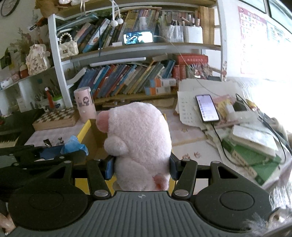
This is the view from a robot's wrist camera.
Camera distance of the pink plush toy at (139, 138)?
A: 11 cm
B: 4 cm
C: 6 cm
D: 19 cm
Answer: A: 11 cm
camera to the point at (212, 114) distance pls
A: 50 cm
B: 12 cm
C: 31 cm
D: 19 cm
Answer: A: 50 cm
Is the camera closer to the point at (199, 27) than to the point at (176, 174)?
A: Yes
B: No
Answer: B: No
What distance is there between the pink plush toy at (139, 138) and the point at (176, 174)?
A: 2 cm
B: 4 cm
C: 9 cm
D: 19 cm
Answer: B: 4 cm
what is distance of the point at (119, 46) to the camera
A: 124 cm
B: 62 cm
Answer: B: 62 cm
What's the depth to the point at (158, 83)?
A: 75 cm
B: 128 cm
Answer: A: 75 cm
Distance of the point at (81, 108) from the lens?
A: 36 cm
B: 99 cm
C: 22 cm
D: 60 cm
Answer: D: 60 cm
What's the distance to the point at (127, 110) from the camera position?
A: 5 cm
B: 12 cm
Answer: B: 12 cm
